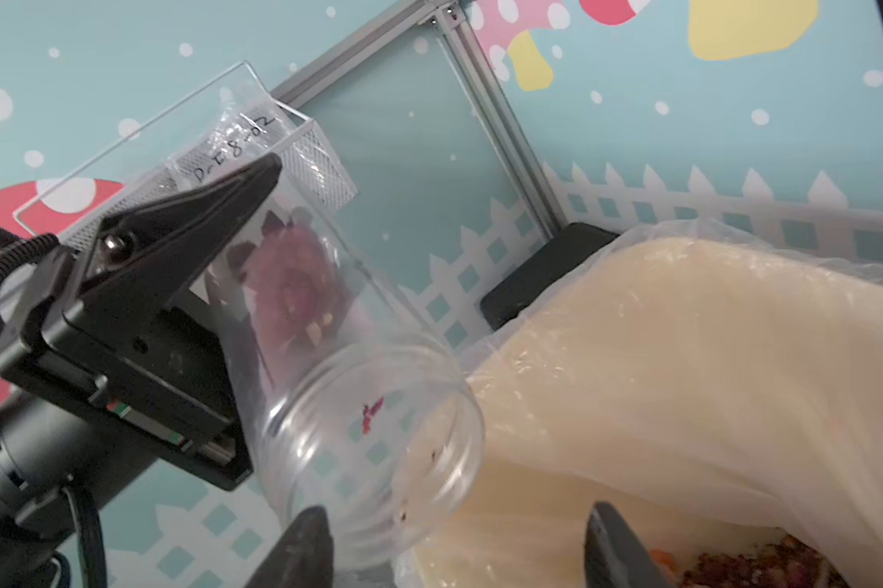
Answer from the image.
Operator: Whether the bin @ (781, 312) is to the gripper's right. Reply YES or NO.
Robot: YES
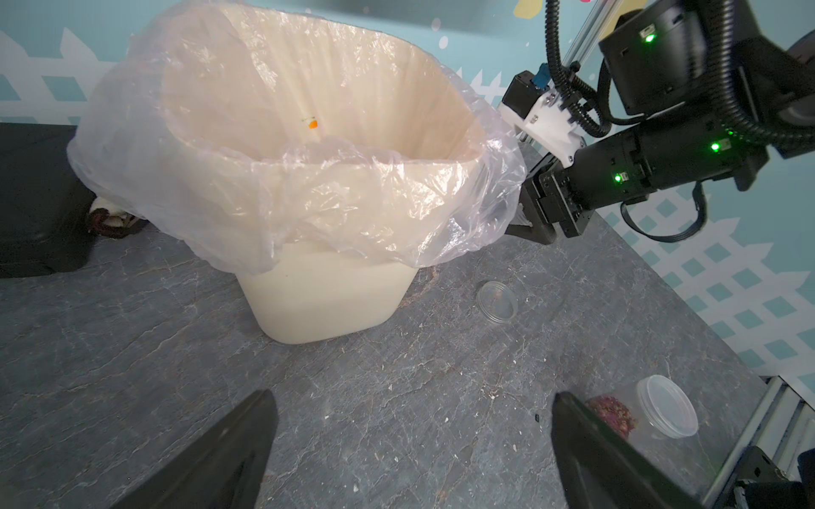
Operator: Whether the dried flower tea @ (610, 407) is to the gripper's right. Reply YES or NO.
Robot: YES
